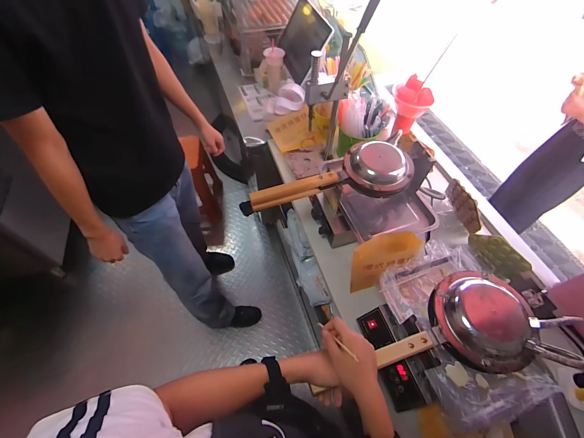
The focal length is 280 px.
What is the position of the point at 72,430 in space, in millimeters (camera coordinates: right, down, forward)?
(-169, 163, 220)

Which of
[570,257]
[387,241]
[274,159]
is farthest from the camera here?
[570,257]

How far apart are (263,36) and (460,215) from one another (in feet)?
3.88

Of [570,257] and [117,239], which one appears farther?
[570,257]

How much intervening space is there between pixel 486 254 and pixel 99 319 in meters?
1.85

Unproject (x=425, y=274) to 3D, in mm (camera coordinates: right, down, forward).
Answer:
(348, 145, 745)

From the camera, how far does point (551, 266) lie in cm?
196.7

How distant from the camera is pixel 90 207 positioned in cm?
72.6

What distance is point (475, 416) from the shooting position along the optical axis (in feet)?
1.85

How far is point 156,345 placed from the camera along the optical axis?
1.52 metres

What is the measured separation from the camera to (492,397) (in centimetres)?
58.6

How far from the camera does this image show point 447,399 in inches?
22.85

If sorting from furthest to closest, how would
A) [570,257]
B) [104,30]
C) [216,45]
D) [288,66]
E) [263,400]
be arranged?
[570,257], [216,45], [288,66], [104,30], [263,400]

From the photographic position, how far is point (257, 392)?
1.426 ft

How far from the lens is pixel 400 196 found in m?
0.91

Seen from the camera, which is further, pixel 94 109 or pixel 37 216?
pixel 37 216

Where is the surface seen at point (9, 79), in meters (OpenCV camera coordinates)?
(-0.490, -0.243, 0.495)

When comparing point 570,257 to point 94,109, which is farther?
point 570,257

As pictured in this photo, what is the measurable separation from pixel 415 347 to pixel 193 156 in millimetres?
1398

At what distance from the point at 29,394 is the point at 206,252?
1060 mm

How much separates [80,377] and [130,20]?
5.426 ft

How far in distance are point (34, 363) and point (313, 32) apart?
2.10 m

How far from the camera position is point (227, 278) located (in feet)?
5.36
